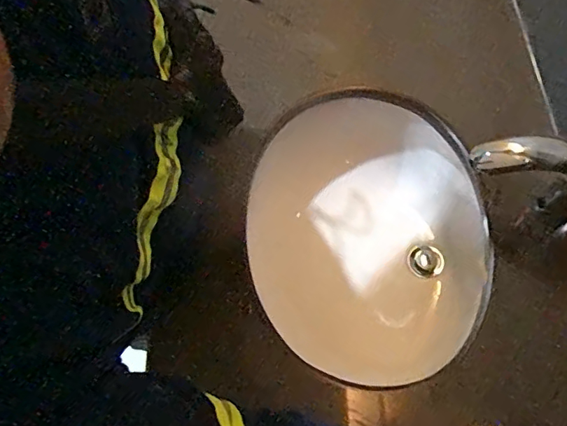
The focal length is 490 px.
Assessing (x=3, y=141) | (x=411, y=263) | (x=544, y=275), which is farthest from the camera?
(x=411, y=263)

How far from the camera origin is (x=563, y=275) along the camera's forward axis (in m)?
0.658

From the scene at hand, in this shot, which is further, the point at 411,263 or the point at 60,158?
the point at 411,263

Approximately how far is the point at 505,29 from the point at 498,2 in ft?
0.211

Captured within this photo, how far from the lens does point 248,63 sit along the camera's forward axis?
0.785m

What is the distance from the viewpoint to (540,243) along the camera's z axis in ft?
2.218

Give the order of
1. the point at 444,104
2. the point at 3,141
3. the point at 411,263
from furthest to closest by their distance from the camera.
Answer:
the point at 411,263 > the point at 444,104 > the point at 3,141

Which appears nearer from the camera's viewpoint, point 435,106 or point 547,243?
point 547,243

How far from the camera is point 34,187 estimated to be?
35.3 centimetres

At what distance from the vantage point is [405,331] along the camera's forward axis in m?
0.791

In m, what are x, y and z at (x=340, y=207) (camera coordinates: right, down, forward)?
(0.102, -0.009, 0.872)

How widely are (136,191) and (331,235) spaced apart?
51.9 cm

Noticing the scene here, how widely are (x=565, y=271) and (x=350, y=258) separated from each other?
0.331 metres

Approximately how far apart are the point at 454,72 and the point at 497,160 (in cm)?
29.8

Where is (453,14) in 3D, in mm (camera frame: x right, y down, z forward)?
(299, -349, 859)

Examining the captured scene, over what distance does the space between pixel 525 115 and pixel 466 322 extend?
333 millimetres

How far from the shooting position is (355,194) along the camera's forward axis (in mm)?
900

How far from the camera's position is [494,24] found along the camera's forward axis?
0.833 meters

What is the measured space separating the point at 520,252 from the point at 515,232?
29mm

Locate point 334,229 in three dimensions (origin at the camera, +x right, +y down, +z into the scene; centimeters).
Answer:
(9.0, 2.9, 86.4)

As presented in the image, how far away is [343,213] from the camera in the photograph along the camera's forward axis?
2.863ft

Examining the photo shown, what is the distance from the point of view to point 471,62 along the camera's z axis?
0.792m

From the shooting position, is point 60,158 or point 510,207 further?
point 510,207
